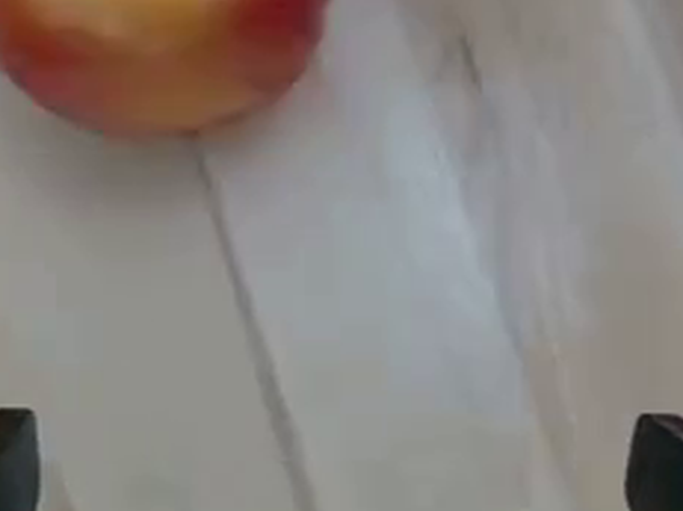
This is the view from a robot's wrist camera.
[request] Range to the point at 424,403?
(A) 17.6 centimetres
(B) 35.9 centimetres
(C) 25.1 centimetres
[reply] A
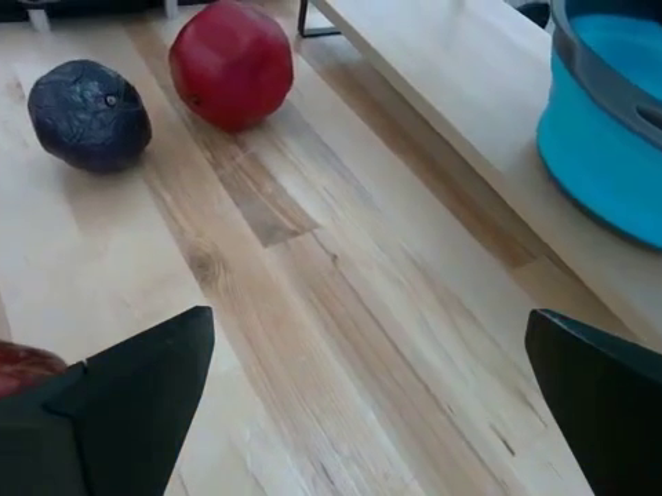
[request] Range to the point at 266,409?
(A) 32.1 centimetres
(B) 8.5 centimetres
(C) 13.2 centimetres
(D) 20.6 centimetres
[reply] D
